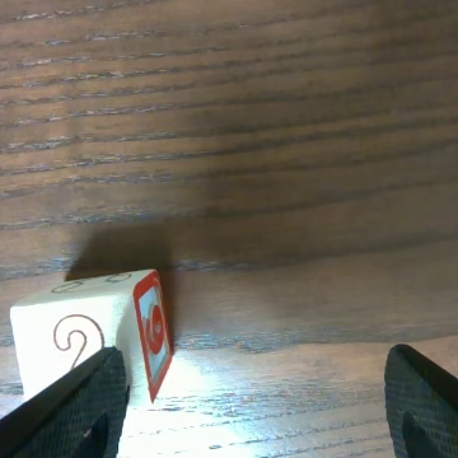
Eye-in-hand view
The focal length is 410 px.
TCP aim correction toward the block at (92,313) = 0.04 meters to the left and 0.01 meters up
TCP to the block at (92,313) along tool axis = 0.01 meters
